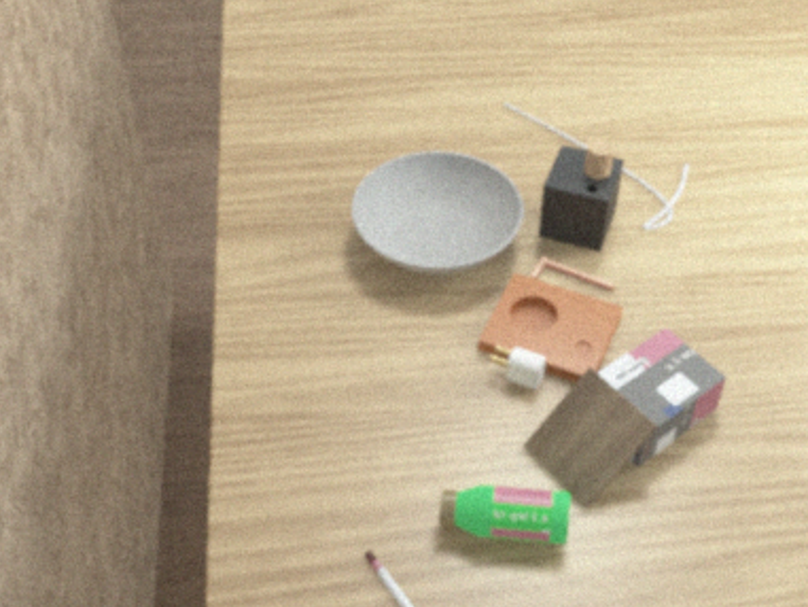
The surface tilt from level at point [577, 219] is 90 deg.
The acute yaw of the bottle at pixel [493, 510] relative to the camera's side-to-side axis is 7 deg.
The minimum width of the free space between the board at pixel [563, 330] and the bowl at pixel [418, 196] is 2.6 cm.
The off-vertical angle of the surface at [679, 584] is 90 deg.
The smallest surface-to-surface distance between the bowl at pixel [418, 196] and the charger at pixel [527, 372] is 9.6 cm.
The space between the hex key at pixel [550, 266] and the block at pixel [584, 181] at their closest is 3.5 cm.
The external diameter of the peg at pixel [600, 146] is 2.8 cm.
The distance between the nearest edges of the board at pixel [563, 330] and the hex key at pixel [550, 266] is 0.8 cm.
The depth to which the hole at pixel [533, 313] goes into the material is 1.3 cm.
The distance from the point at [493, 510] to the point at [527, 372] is 16.4 cm.
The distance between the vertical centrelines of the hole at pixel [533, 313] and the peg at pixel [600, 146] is 16.9 cm.
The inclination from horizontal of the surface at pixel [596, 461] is 36 deg.
